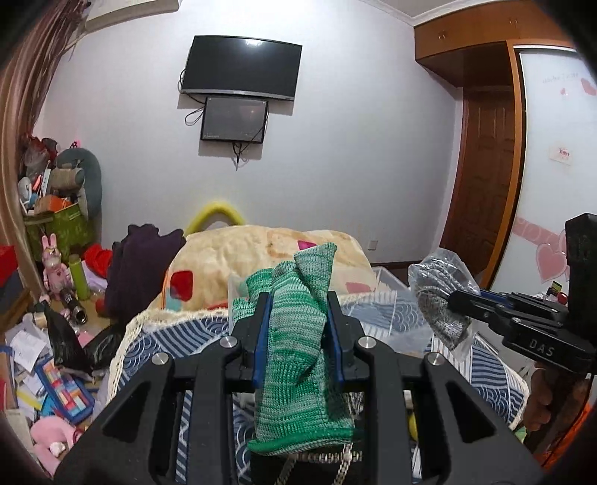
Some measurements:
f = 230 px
How far is the bagged grey glove located at x=440, y=295 located from point x=377, y=97 (m)? Round it. Return JSON.
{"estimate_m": 1.8}
Find the green knit glove. Give the pixel, then the depth in m. Return JSON.
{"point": [299, 358], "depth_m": 0.1}
